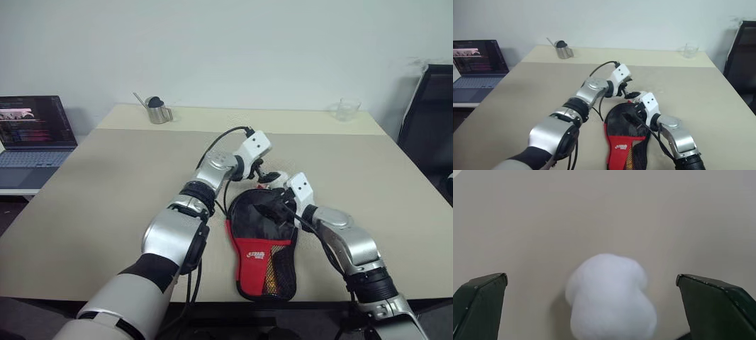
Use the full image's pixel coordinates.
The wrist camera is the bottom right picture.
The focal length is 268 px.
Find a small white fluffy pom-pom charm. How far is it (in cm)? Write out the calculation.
Pixel: (611, 311)
Endpoints: (571, 308), (646, 296)
Size in the image = √((646 − 571)² + (308 − 296)²) = 76 px
True size ≈ 4.9 cm
Depth = focal length × true size ÷ size in the image = 268 × 4.9 ÷ 76 = 17.3 cm
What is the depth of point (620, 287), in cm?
16.1
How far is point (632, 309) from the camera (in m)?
0.160
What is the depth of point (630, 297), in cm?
16.1
